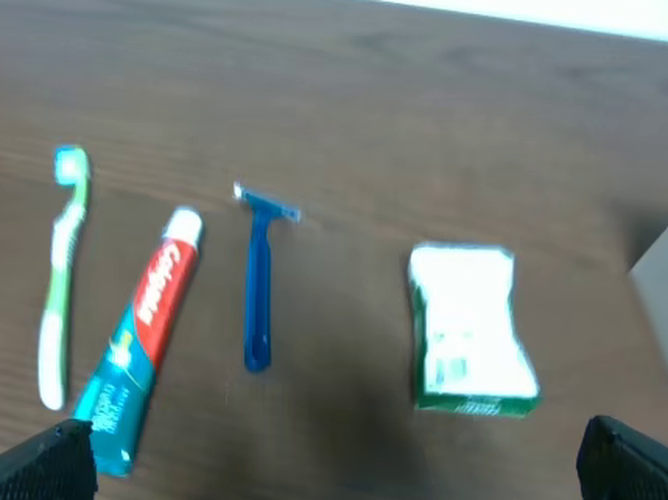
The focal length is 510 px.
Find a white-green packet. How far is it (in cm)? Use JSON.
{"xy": [474, 377], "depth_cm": 23.2}
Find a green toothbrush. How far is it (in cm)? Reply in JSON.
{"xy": [72, 167], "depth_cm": 32.9}
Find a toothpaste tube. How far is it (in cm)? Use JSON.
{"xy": [114, 401], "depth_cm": 22.8}
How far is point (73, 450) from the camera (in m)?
0.092
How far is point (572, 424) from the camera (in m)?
0.253
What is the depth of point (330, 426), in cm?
24.2
